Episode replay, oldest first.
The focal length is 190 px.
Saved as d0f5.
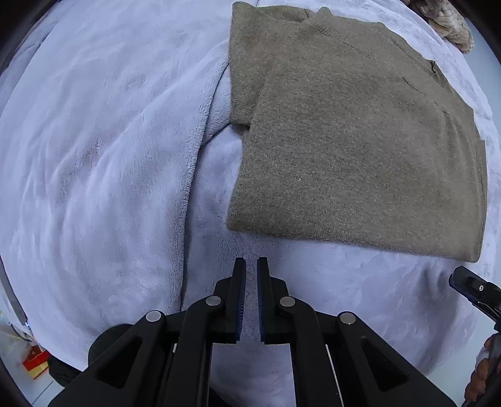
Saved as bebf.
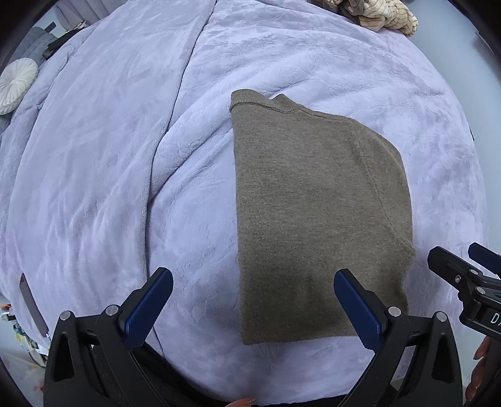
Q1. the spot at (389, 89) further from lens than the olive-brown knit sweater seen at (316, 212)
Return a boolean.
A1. true

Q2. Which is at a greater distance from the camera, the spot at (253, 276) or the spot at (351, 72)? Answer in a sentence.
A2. That would be the spot at (351, 72).

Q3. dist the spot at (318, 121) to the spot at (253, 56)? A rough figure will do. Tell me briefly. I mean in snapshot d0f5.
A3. Just about 9 centimetres.

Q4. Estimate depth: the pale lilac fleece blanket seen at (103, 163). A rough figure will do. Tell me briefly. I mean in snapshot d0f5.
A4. Estimated at 14 centimetres.

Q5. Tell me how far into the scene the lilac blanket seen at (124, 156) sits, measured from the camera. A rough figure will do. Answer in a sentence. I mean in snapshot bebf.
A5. The depth is 24 centimetres.

